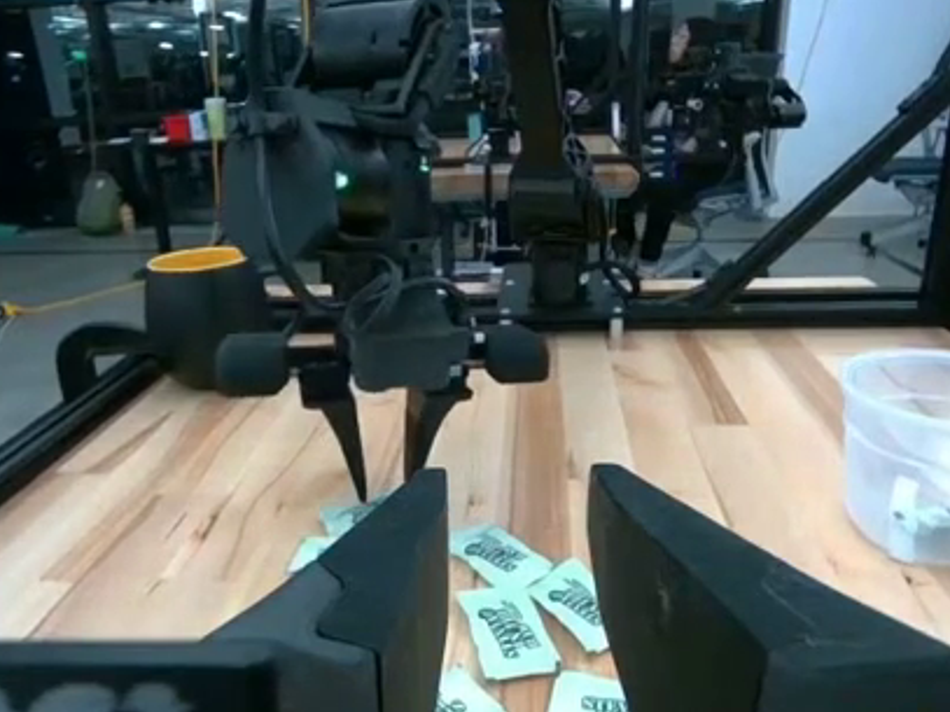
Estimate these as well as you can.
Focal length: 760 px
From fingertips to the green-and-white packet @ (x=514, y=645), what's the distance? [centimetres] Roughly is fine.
Approx. 25 centimetres

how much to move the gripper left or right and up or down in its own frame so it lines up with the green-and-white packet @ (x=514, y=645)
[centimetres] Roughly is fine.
Right: 2 centimetres, down: 18 centimetres

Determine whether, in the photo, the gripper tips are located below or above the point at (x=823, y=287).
Below

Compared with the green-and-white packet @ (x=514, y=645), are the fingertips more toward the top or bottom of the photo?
Top

